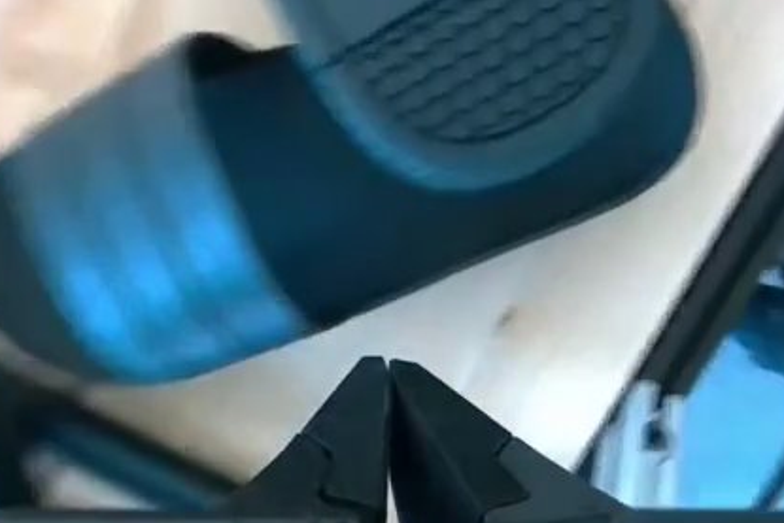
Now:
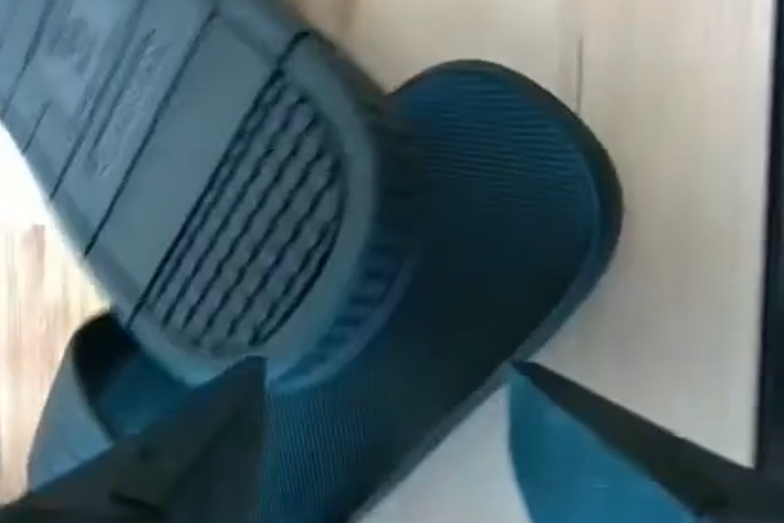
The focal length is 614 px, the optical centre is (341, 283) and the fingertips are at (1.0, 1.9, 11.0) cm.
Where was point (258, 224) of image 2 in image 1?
[518, 38]
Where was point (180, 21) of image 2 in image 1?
out of view
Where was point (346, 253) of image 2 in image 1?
[593, 102]
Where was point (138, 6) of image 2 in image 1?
out of view
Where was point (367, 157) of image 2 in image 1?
[650, 30]
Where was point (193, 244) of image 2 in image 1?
[431, 27]
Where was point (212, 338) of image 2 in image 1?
[422, 119]
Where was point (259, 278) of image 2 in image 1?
[499, 86]
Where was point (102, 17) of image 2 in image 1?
out of view
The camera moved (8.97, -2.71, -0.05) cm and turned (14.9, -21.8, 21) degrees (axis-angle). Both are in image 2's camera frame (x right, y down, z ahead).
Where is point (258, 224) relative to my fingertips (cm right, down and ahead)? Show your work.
Match in image 1: (518, 38)
Lens distortion: small
Without the rotation = (518, 38) rotated by (-14.9, 21.8, -21) degrees = (694, 88)
Parallax in x = 694 - 258 = 436 px
Pixels from centre = 694 - 341 = 353 px
Depth = (focal length × move right - pixels from centre × move ahead) / parallax = (614 × 8.97 - 353 × (-0.05)) / 436 = (5507.58 - (-17.65)) / 436 = 5525.23 / 436 = 12.7 cm
Right of the camera = (x - centre x) × depth / focal length = (258 - 341) × 12.7 / 614 = -1.7 cm
Down from the camera = (y - centre y) × depth / focal length = (224 - 283) × 12.7 / 614 = -1.2 cm
From the fingertips = (right, down, depth) - fingertips = (-1.7, -1.2, 12.7) - (1.0, 1.9, 11.0) = (-2.7, -3.1, 1.7) cm
Between the fingers? no
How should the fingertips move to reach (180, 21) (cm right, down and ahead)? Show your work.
Match in image 1: out of view, so can't triangulate
Depth ≈ 13.9 cm
Right of the camera = (x - centre x) × depth / focal length = (180 - 341) × 13.9 / 614 = -3.6 cm
Down from the camera = (y - centre y) × depth / focal length = (21 - 283) × 13.9 / 614 = -5.9 cm
From the fingertips = (right, down, depth) - fingertips = (-3.6, -5.9, 13.9) - (1.0, 1.9, 11.0) = (-4.6, -7.8, 2.9) cm
Between the fingers? no
